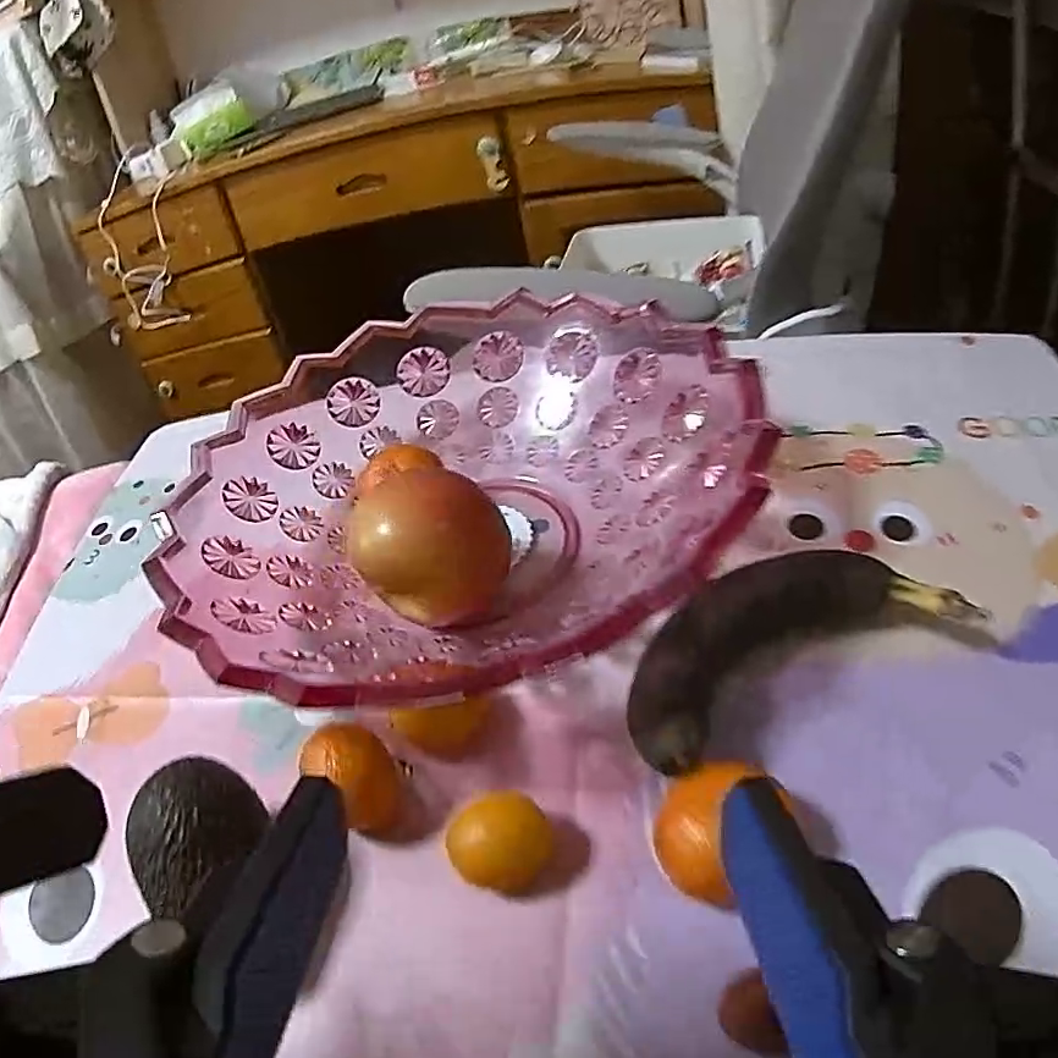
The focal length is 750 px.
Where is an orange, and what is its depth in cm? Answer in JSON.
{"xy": [343, 754], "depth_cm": 25.2}
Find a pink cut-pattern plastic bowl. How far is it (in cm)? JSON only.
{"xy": [622, 434], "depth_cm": 36.4}
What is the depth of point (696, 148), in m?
0.869
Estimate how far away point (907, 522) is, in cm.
32.5
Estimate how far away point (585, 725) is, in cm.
28.5
